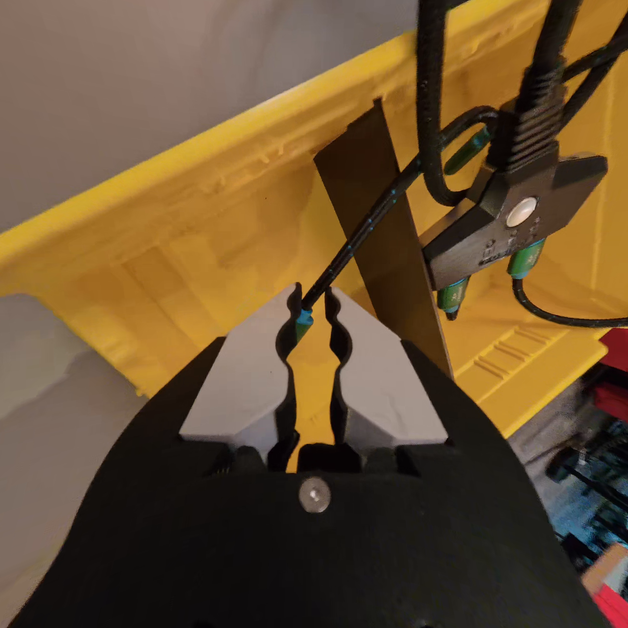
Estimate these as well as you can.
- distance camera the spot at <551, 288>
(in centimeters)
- About 22.8 centimeters
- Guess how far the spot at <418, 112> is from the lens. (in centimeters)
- About 8.5 centimeters
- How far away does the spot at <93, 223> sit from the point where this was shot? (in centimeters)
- About 6.7 centimeters
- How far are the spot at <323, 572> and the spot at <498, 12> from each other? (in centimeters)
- About 15.2 centimeters
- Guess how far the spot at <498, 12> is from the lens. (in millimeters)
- About 83 millimeters
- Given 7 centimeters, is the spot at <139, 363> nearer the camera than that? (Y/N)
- N
